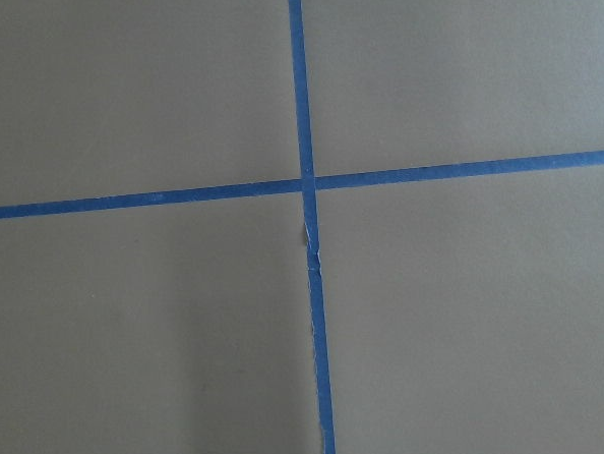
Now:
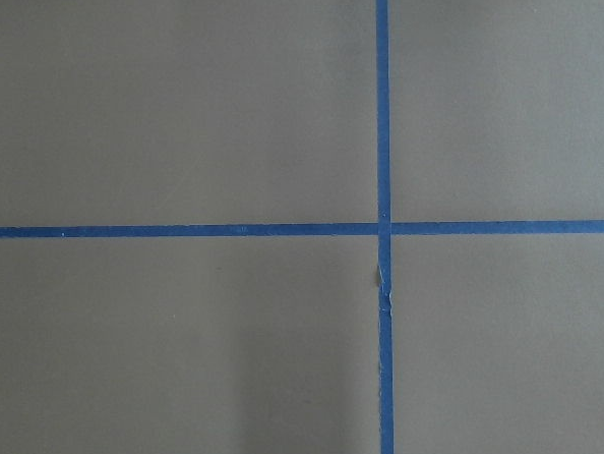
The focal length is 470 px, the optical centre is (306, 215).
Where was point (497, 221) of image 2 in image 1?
[424, 167]
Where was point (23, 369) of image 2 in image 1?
out of view
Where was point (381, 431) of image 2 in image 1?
[319, 393]
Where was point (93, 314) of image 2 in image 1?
[5, 301]
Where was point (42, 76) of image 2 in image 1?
out of view
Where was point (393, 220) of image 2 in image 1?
[316, 175]
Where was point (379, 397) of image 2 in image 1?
[314, 359]
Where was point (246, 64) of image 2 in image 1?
[147, 16]
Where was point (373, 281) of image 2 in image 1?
[300, 240]
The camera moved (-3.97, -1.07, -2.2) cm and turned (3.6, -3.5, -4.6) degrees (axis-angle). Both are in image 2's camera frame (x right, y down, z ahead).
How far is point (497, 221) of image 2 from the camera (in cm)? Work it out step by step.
Match in image 1: (424, 167)
Lens distortion: small
Corrected for the turn = (424, 167) rotated by (-3.6, 3.5, 4.6) degrees = (457, 207)
Shift in x = 457 - 497 = -40 px
Pixels from centre = 457 - 306 = 151 px
Depth = (focal length * move right - pixels from centre * move ahead) / shift = (470 * (-3.97) - 151 * (-2.2)) / (-40) = (-1865.9 - (-332.2)) / (-40) = -1533.7 / (-40) = 38.3 cm
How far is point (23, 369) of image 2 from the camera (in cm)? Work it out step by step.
Match in image 1: out of view, so can't triangulate
Depth ~ 41.7 cm
